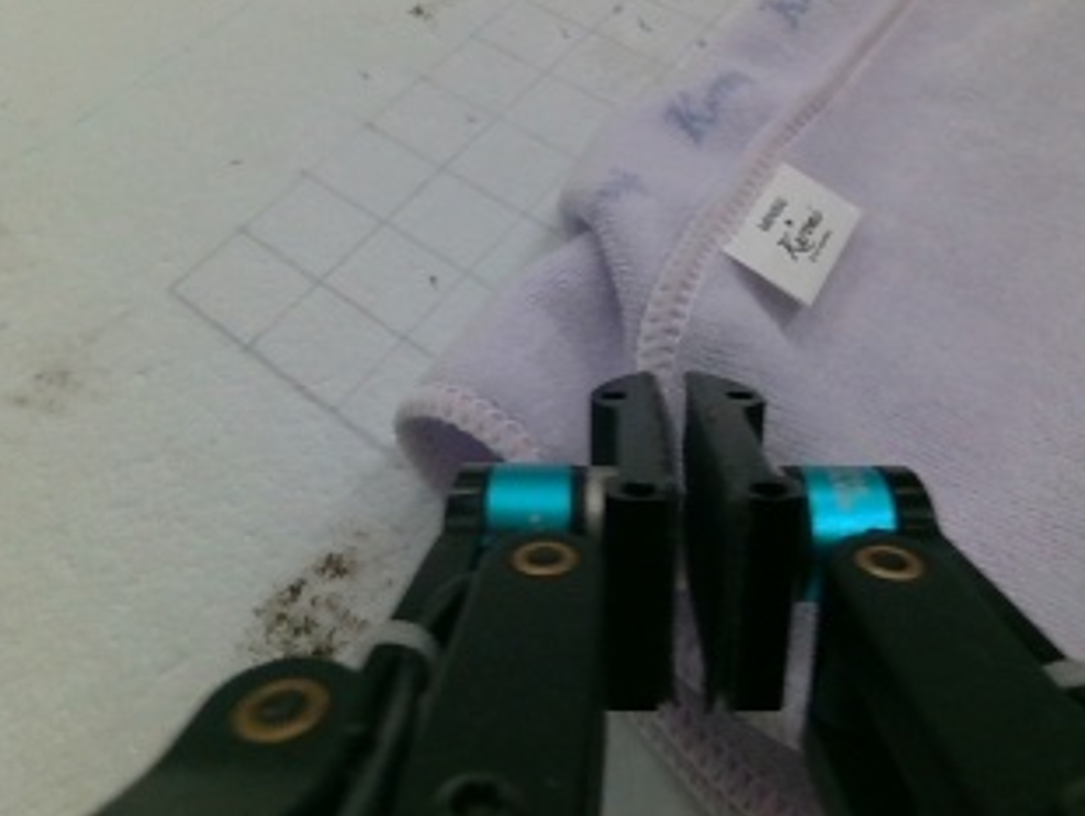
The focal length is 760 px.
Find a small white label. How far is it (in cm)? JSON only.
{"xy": [799, 225], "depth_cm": 15.7}
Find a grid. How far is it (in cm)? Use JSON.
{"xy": [344, 285], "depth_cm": 15.7}
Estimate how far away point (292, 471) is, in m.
0.137
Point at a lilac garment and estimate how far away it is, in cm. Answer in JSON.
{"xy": [1062, 341], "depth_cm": 14.5}
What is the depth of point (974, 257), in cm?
16.2
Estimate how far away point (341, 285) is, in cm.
15.7
